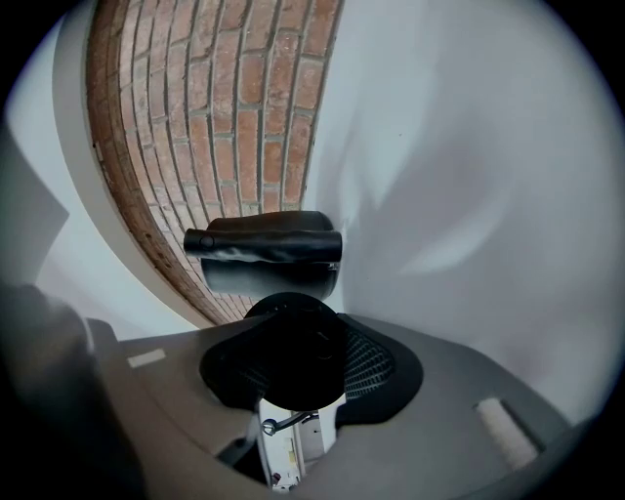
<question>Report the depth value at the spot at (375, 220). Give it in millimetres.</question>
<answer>98 millimetres.</answer>
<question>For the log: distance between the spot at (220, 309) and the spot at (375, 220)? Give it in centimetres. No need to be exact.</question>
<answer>119 centimetres.</answer>
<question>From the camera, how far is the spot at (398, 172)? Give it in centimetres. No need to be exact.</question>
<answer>7 centimetres.</answer>
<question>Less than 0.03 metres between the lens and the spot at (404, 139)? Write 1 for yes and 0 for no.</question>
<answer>0</answer>
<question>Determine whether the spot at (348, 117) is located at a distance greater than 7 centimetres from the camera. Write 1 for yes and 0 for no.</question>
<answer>1</answer>
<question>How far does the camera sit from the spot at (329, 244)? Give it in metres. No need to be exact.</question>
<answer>0.09 metres.</answer>
